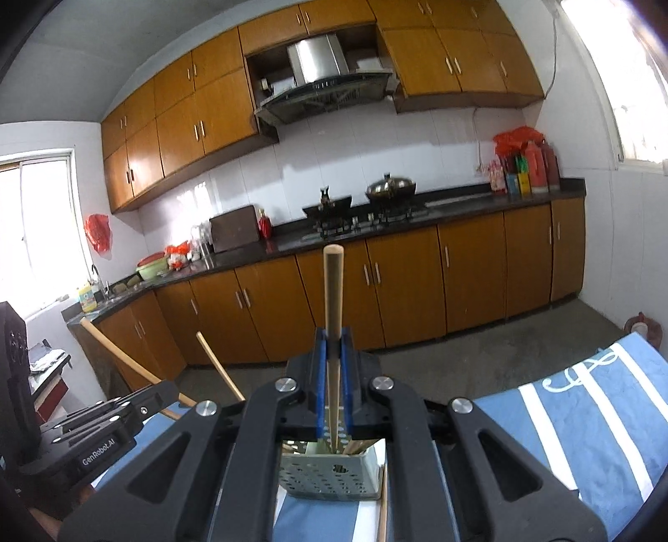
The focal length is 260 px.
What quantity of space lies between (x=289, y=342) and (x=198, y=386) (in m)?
0.78

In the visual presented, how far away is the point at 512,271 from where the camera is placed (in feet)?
4.08

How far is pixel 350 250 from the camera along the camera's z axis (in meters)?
1.32

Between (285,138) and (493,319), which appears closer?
(493,319)

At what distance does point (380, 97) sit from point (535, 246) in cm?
141.8

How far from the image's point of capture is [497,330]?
4.412 feet

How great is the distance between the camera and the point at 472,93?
1.15 metres

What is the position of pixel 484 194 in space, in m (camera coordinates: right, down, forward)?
(1.120, -0.575, 1.605)

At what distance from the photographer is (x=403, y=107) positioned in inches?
56.18

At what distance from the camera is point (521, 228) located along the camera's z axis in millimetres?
1162

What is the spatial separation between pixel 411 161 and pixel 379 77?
26.80 inches

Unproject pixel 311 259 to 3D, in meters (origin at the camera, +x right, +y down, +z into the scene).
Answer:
(-0.115, -0.068, 1.354)

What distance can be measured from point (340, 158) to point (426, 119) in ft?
2.36

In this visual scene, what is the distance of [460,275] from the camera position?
4.237 feet

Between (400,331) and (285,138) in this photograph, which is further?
(285,138)

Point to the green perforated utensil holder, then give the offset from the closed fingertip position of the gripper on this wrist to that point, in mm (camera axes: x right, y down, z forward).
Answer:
(329, 475), offset (-5, 180, 79)

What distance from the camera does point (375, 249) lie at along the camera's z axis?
1304mm
